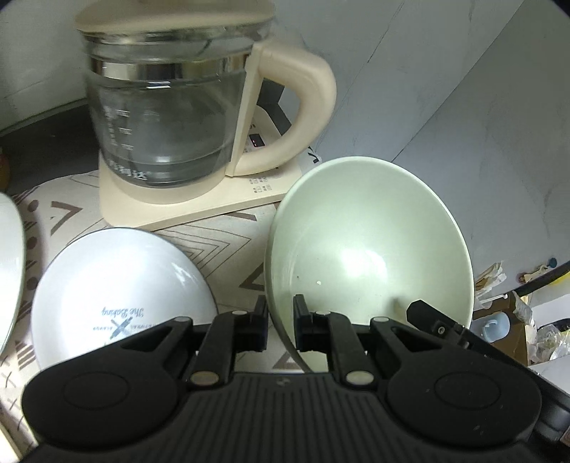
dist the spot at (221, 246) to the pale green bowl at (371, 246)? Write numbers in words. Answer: One hundred forty millimetres.
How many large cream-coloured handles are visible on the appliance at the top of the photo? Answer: Just one
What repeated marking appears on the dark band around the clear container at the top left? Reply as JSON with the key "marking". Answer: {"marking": "white dots"}
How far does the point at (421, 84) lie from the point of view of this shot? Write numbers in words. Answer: Five hundred two millimetres.
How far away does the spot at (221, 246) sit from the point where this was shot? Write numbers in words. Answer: Two hundred fifty-six millimetres.
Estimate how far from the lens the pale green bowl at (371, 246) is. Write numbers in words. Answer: Two hundred five millimetres.
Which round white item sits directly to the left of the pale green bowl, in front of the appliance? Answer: A white plate sits to the left of the pale green bowl.
